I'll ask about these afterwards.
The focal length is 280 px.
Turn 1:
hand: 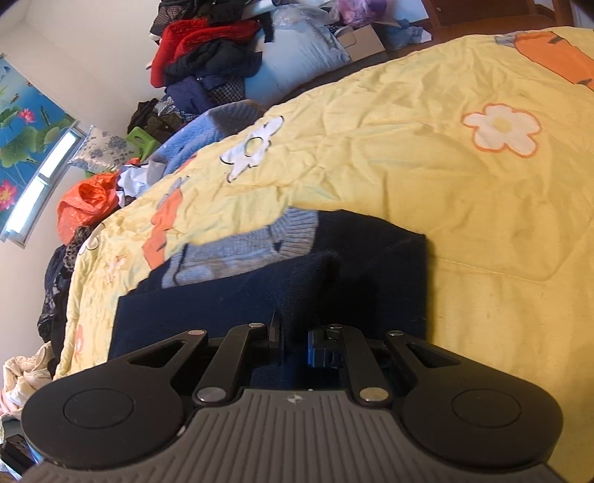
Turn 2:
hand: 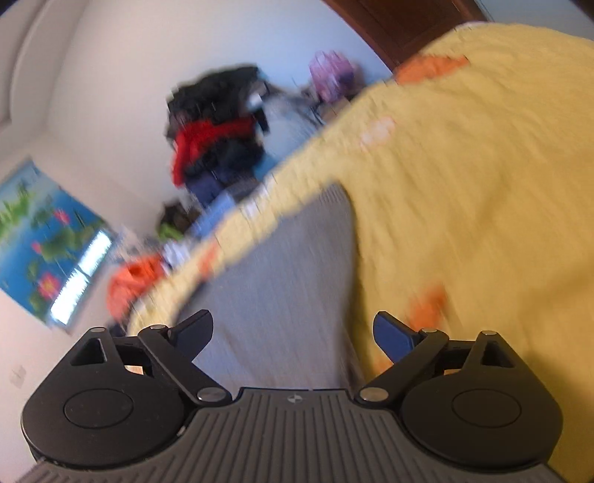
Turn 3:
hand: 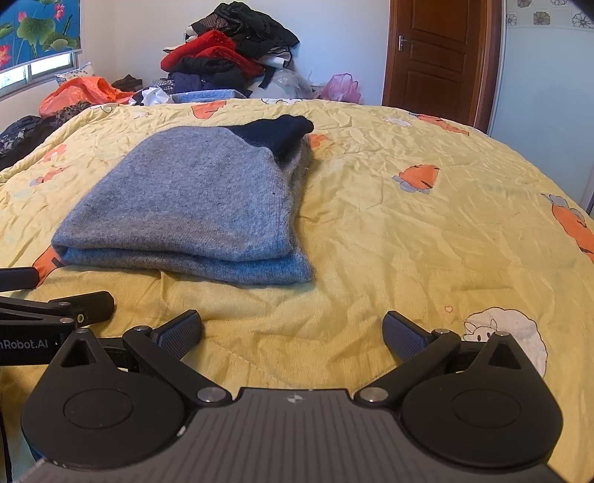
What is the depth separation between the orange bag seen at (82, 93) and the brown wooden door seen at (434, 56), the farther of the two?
about 99.5 cm
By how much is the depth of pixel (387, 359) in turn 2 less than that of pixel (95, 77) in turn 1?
162.6 cm
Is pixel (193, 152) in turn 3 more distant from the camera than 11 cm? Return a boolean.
true
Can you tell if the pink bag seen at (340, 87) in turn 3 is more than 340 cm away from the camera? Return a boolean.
false
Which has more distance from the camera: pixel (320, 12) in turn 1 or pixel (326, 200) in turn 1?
pixel (320, 12) in turn 1
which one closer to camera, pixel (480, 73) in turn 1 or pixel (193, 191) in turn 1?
pixel (480, 73) in turn 1
